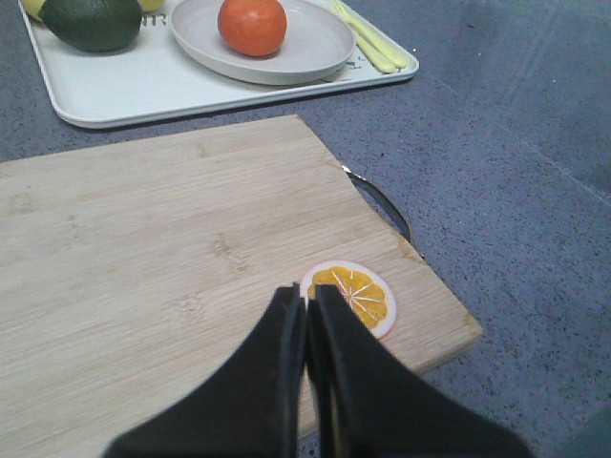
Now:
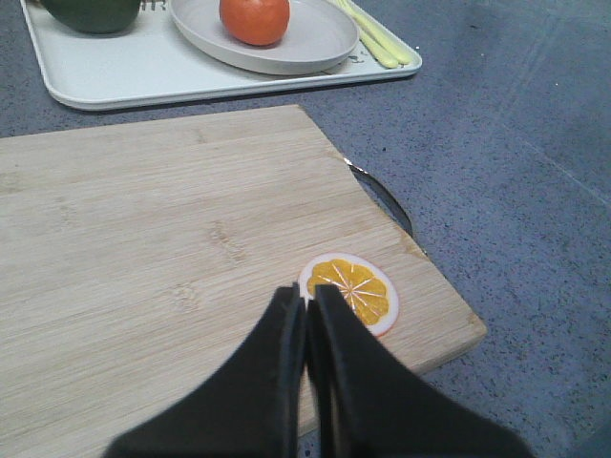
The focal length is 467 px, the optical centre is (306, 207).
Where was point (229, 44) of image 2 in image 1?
[229, 56]
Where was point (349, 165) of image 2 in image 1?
[348, 173]
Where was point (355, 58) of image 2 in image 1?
[353, 64]
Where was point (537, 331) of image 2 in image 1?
[533, 329]
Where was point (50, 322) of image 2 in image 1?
[65, 336]
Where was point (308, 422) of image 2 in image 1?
[310, 424]
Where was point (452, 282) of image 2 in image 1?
[449, 285]
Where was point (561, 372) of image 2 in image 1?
[556, 368]
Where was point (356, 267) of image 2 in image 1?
[355, 274]
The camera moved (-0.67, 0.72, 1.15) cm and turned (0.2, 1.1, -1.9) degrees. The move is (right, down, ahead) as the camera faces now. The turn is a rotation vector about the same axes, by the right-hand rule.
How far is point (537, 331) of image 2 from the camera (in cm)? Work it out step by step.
Same point in image 1: (533, 329)
Lens distortion: small
With the camera's turn undone = (533, 329) rotated by (-0.2, -1.1, 1.9) degrees = (518, 337)
Parallax in x = 518 − 537 = -19 px
Pixels from centre = 518 − 306 = 212 px
Depth = (focal length × move right − pixels from centre × move ahead) / parallax = (467 × (-0.67) − 212 × 1.15) / (-19) = (-312.89 − 243.8) / (-19) = -556.69 / (-19) = 29.3 cm
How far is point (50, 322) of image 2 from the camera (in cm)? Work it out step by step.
Same point in image 1: (65, 336)
Lens distortion: small
With the camera's turn undone = (65, 336) rotated by (-0.2, -1.1, 1.9) degrees = (49, 331)
Parallax in y = 331 − 322 = 9 px, too small to triangulate
Depth ≈ 22.5 cm
